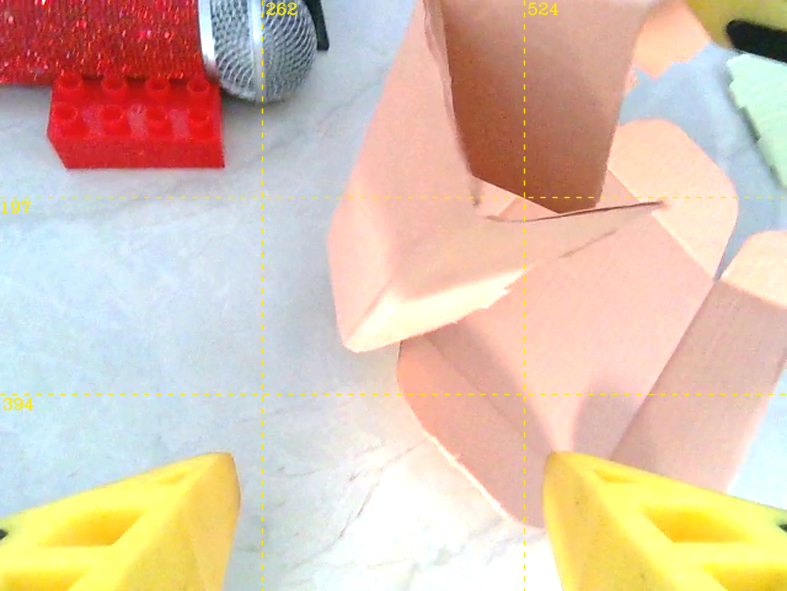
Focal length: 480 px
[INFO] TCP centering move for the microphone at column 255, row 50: left: 5.3 cm / up: 7.7 cm
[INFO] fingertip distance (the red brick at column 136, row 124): 17.6 cm
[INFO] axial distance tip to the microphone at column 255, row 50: 14.9 cm
